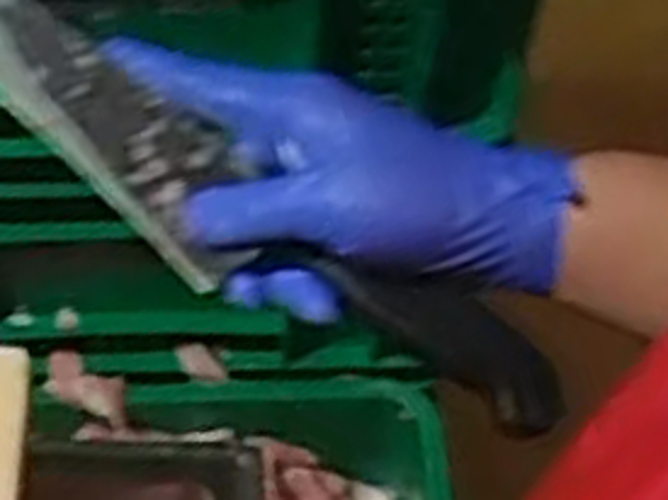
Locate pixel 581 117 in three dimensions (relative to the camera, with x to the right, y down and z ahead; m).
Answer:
(0.390, -0.209, 2.668)

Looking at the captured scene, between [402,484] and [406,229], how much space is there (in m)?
0.747

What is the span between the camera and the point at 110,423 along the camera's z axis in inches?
48.24

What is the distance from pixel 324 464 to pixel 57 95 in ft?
2.374

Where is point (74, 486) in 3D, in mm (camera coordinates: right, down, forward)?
(-124, 113, 766)

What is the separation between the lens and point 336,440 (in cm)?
127.8

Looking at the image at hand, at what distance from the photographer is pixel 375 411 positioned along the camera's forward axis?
1258 mm

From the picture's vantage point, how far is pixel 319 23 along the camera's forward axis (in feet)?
3.185

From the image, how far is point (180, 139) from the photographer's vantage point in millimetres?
615

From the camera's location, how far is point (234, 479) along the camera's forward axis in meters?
0.773

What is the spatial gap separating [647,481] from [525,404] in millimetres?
231

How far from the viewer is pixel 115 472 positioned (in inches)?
30.56

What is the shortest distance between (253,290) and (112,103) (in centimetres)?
9.0

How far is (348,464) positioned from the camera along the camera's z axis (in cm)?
130.0

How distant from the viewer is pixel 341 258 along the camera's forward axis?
23.31 inches

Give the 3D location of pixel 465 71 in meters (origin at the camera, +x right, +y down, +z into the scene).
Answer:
(0.080, -0.110, 1.026)

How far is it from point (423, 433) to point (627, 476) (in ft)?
2.785
